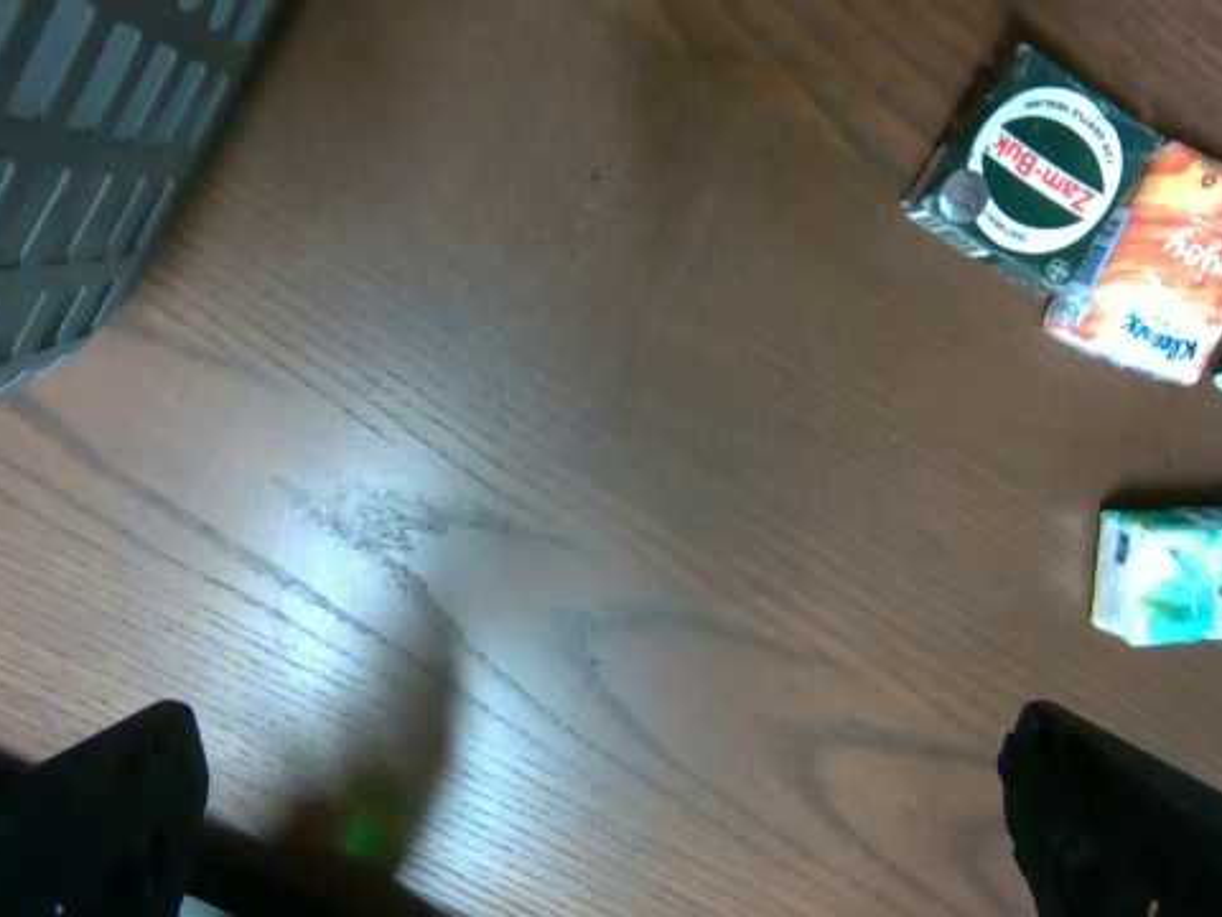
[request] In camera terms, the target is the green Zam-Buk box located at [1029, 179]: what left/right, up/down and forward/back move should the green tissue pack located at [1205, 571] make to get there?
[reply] 8.5 cm to the left; 14.2 cm up; 3.0 cm back
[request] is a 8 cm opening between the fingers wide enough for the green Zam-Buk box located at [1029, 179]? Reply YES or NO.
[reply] YES
